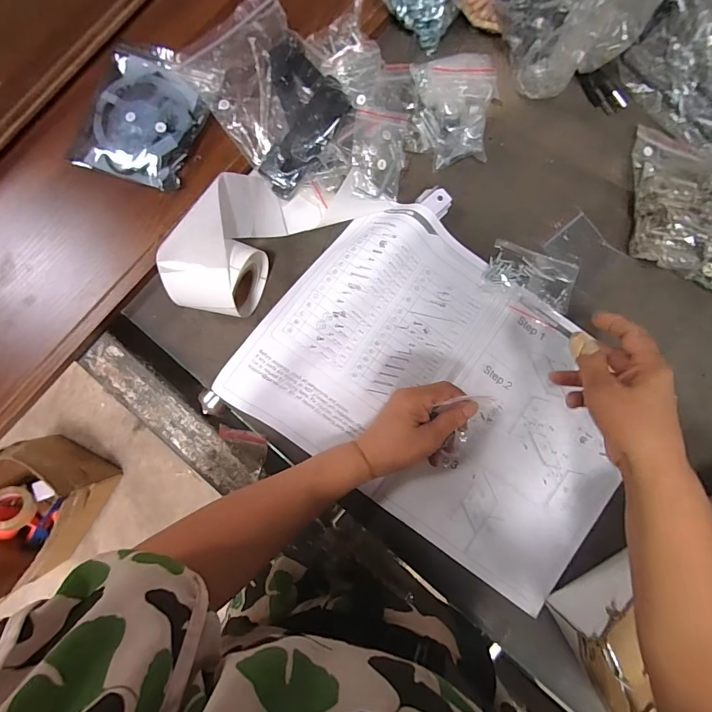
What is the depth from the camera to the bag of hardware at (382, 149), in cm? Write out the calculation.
Opposite edges: (385, 111), (373, 199)
Real size parallel to the image plane ≈ 9.5 cm
Apparent size = sqrt((385 - 373)^2 + (199 - 111)^2) = 89 px
Focal length ≈ 380 px
Depth = focal length * real size / apparent size = 380 * 9.5 / 89 = 40.6 cm
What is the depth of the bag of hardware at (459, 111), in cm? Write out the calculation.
Opposite edges: (453, 55), (453, 163)
Real size parallel to the image plane ≈ 11.7 cm
Apparent size = 163 - 55 = 108 px
Depth = focal length * real size / apparent size = 380 * 11.7 / 108 = 41.2 cm
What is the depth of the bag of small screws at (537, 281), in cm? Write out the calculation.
Opposite edges: (488, 262), (572, 290)
Real size parallel to the image plane ≈ 9.7 cm
Apparent size = sqrt((572 - 488)^2 + (290 - 262)^2) = 89 px
Depth = focal length * real size / apparent size = 380 * 9.7 / 89 = 41.4 cm
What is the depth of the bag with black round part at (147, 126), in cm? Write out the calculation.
Opposite edges: (172, 50), (121, 178)
Real size parallel to the image plane ≈ 14.5 cm
Apparent size = sqrt((172 - 121)^2 + (178 - 50)^2) = 138 px
Depth = focal length * real size / apparent size = 380 * 14.5 / 138 = 39.9 cm
